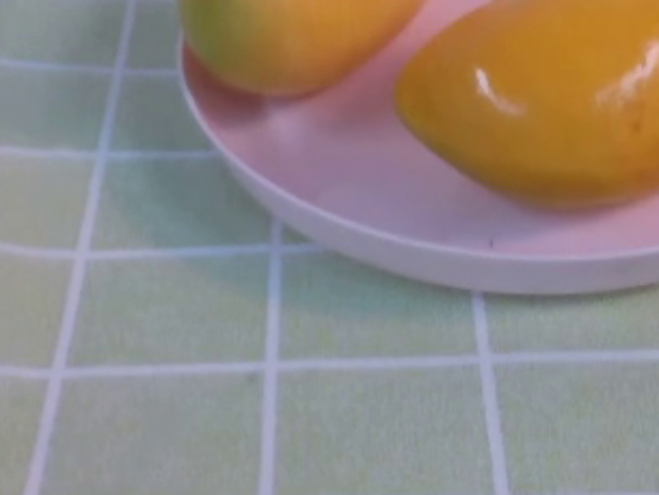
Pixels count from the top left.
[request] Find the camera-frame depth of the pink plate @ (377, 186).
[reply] 33.5 cm.
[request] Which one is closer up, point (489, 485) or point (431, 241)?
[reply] Point (489, 485).
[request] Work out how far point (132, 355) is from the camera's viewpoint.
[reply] 29.6 cm.
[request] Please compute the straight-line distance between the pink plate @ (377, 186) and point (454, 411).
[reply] 7.7 cm.
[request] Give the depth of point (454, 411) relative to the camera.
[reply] 27.9 cm.
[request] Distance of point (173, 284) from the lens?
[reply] 31.4 cm.
